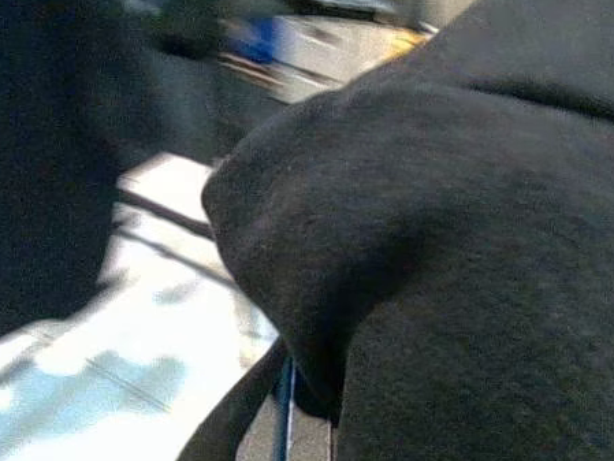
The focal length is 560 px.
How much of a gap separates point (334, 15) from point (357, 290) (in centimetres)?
100.0

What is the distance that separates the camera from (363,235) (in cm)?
6.9

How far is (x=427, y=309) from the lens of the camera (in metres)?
0.06

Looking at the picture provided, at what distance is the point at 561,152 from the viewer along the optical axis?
67 mm

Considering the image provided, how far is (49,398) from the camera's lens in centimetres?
91.7

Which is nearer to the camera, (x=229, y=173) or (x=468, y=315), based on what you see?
(x=468, y=315)

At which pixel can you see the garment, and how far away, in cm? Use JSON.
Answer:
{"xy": [494, 255], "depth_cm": 6.2}

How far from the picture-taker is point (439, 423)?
5.8cm

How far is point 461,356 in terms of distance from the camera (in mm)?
60

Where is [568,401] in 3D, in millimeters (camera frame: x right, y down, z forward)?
(27, 18, 56)

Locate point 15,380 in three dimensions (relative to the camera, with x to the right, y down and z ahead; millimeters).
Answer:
(-498, 257, 937)

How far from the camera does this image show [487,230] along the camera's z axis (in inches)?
2.48

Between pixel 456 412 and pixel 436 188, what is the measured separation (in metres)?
0.03

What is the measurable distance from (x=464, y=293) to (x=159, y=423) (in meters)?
0.93

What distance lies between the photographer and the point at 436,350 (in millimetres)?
61

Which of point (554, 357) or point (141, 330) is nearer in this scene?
point (554, 357)

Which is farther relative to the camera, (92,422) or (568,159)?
(92,422)
